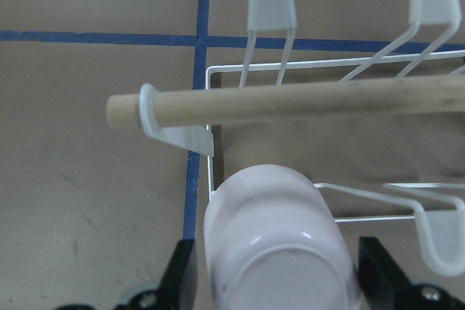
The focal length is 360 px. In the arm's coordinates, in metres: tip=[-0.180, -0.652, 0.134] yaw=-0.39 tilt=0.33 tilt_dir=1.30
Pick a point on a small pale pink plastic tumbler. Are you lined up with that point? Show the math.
Small pale pink plastic tumbler: pixel (276, 256)
Spot straight below the gripper: (276, 253)
Error right in the image ≈ -0.001 m
Error up in the image ≈ 0.002 m
Image right, in the arm's axes = (cos(yaw), sin(yaw)) = (cos(-0.39), sin(-0.39)) = (0.925, -0.380)
Image up, in the arm's axes = (-sin(yaw), cos(yaw)) = (0.380, 0.925)
Move = error right · image right + error up · image up = -0.001 · (0.925, -0.380) + 0.002 · (0.380, 0.925) = (0.000, 0.002) m
Target = tip + move = (-0.180, -0.652) + (0.000, 0.002) = (-0.180, -0.650) m
Length of the move = √(0.000² + 0.002²) = 0.002 m
Lined up (within 0.02 m)? 0.002 < 0.02, so yes
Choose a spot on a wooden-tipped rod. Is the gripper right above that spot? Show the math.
Wooden-tipped rod: pixel (310, 99)
Spot straight below the gripper: (276, 253)
Error right in the image ≈ 0.013 m
Error up in the image ≈ 0.057 m
Image right, in the arm's axes = (cos(yaw), sin(yaw)) = (cos(-0.39), sin(-0.39)) = (0.925, -0.380)
Image up, in the arm's axes = (-sin(yaw), cos(yaw)) = (0.380, 0.925)
Move = error right · image right + error up · image up = 0.013 · (0.925, -0.380) + 0.057 · (0.380, 0.925) = (0.034, 0.048) m
Target = tip + move = (-0.180, -0.652) + (0.034, 0.048) = (-0.146, -0.604) m
Length of the move = √(0.034² + 0.048²) = 0.059 m
Lined up (within 0.02 m)? 0.059 ≥ 0.02, so no
